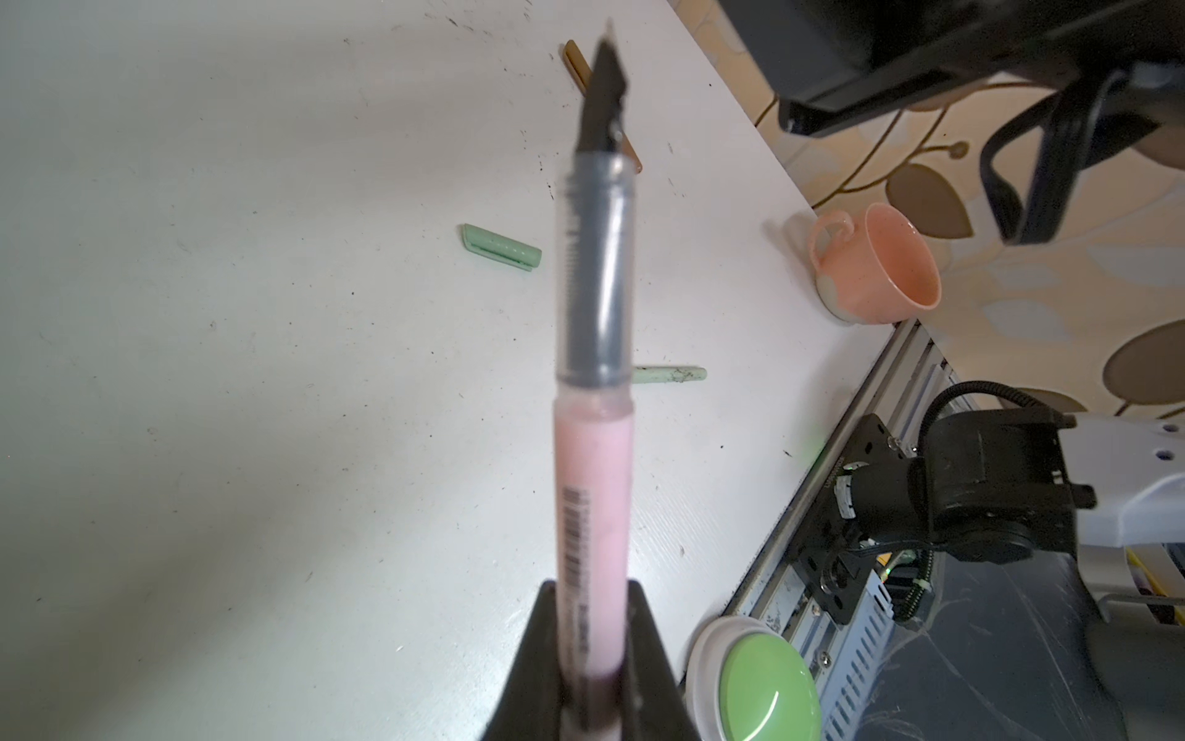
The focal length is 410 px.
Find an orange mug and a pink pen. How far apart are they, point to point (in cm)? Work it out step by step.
Orange mug: pixel (878, 281), depth: about 40.5 cm
Pink pen: pixel (582, 443), depth: about 5.5 cm
Offset across the image: about 29.6 cm
Depth offset = 40.5 - 5.5 = 35.0 cm
Distance = sqrt(offset across the image^2 + depth offset^2) = sqrt(29.6^2 + 35.0^2) = 45.8 cm
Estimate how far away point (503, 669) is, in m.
0.226
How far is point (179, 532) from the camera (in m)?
0.188
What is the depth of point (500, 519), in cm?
24.9
